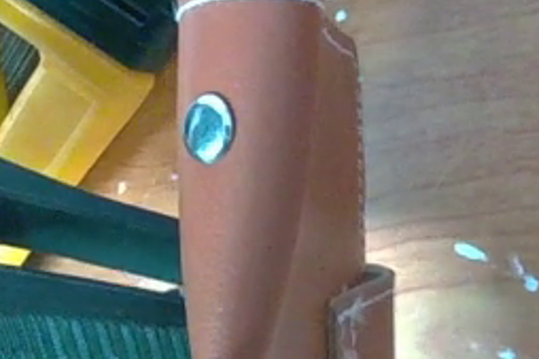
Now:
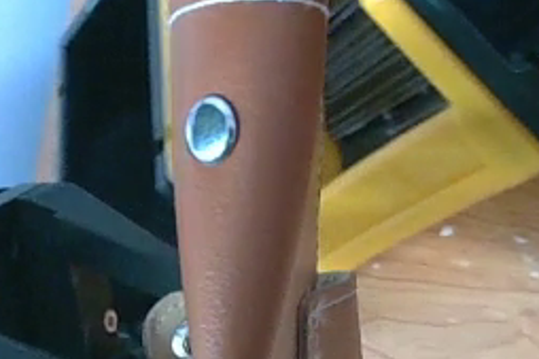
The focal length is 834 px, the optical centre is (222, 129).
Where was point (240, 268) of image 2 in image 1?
moved
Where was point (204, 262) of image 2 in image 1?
moved
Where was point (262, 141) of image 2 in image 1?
moved
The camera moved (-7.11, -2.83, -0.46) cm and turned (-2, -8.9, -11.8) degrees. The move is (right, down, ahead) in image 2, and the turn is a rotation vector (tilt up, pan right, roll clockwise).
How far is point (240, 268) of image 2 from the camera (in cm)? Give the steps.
Match in image 1: it moved, so can't triangulate
Depth by eye ≈ 7.8 cm
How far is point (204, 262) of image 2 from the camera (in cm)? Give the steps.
Match in image 1: it moved, so can't triangulate
Depth by eye ≈ 8.0 cm
